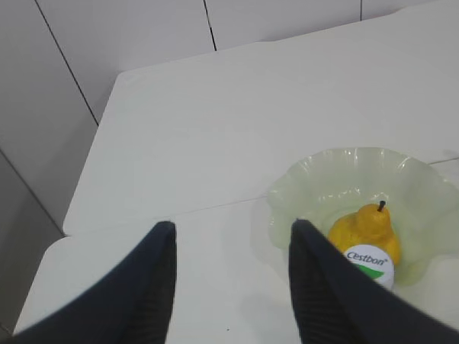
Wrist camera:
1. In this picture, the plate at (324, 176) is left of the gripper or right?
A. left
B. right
B. right
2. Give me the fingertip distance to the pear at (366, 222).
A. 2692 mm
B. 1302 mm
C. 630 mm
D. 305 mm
D. 305 mm
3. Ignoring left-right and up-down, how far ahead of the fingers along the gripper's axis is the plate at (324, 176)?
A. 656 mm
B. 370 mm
B. 370 mm
